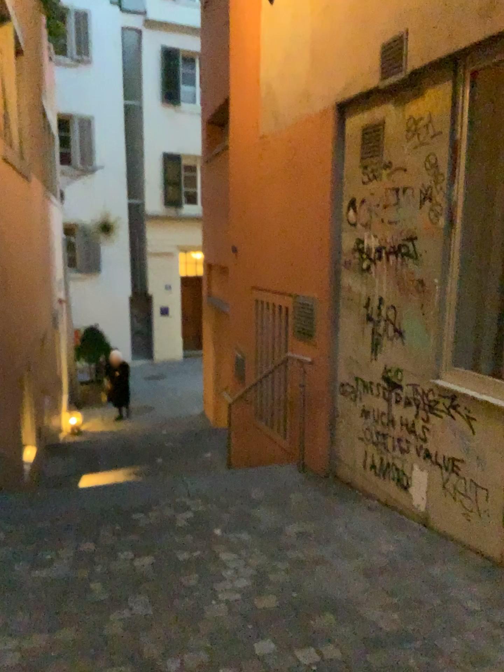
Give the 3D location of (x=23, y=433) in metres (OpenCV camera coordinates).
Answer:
(-1.86, 0.86, 4.58)

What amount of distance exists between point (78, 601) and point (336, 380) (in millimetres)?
2232

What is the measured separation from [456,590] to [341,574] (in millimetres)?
507

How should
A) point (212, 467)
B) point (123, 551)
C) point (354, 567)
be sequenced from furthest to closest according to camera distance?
point (212, 467)
point (123, 551)
point (354, 567)

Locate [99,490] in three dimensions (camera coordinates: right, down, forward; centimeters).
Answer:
(-105, 113, 389)

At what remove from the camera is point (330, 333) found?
4059 millimetres

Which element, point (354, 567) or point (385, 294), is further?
point (385, 294)

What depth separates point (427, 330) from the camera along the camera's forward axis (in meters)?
3.08

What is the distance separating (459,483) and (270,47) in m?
3.65

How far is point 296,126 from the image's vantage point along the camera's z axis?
4.24 metres

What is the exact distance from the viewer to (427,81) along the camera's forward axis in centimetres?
298

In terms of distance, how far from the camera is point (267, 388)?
15.7 ft

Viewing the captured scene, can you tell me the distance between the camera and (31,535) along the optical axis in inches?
124

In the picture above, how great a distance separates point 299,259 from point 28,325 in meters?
2.44

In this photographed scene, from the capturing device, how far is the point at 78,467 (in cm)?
448

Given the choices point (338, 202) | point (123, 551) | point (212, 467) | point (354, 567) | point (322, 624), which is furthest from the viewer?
point (212, 467)

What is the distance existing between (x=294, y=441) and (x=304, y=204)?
6.18ft

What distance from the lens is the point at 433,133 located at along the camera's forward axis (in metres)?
2.95

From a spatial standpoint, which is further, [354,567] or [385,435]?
[385,435]

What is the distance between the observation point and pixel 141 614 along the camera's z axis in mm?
2355

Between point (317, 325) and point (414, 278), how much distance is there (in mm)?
1090

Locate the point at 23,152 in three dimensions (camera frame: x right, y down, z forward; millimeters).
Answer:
(-1913, -1484, 4711)
